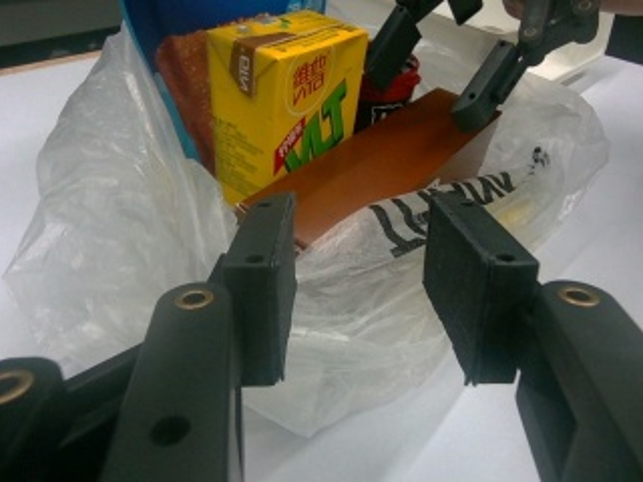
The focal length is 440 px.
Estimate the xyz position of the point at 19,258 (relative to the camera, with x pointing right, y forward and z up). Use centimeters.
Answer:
(-12.1, 17.5, -0.7)

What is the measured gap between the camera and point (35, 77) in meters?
0.372

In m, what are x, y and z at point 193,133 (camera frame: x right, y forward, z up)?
(-0.066, 0.227, 0.056)

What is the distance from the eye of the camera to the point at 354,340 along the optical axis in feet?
0.469

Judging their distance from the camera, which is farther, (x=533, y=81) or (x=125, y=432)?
(x=533, y=81)

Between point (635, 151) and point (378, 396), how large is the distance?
352mm

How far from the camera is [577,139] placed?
28.2cm

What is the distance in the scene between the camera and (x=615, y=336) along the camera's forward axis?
63mm

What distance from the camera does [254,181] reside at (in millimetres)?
206

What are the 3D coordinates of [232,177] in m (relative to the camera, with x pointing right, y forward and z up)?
(-0.044, 0.216, 0.031)

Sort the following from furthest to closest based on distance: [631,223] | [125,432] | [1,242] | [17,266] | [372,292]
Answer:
[631,223] → [1,242] → [17,266] → [372,292] → [125,432]

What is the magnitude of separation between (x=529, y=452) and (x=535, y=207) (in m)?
0.114

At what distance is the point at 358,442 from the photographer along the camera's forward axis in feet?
0.546

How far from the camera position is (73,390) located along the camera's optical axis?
63mm

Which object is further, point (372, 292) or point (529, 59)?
point (529, 59)

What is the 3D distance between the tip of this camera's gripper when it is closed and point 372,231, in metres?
0.045

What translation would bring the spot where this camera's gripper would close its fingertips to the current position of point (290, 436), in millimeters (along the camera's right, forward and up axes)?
(-25, 54, -68)

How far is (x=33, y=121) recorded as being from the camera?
0.320 m

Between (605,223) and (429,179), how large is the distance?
0.159m

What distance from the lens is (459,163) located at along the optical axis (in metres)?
0.246

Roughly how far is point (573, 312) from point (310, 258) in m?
0.092

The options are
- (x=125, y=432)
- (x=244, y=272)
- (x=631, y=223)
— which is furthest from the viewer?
(x=631, y=223)

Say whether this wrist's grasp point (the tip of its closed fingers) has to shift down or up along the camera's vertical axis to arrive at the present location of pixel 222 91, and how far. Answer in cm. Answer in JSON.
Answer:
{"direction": "up", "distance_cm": 7.2}

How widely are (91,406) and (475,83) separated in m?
0.198

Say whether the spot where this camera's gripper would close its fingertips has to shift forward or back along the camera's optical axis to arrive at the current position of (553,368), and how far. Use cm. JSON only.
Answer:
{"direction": "back", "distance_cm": 4.6}

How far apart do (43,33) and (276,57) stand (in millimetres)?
1703
